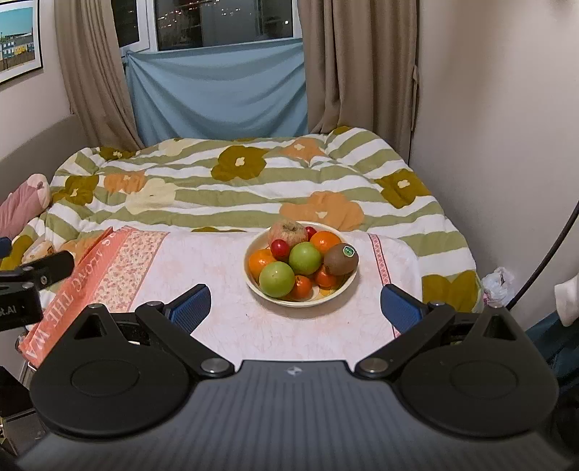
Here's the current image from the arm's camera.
Need depth of the spot at pixel (304, 190) from the camera. (Unit: centimeters) A rough figure will do. Answer: 99cm
How much distance separates the camera from the spot at pixel (371, 230) (centimeters)? A rough figure will do. Answer: 82cm
is the camera less than 200cm away from the spot at pixel (141, 147)
(Y/N) Answer: Y
camera-to-spot at pixel (144, 167) minus camera-to-spot at pixel (121, 193) (centimeters)? A rough figure will do. Answer: 18cm
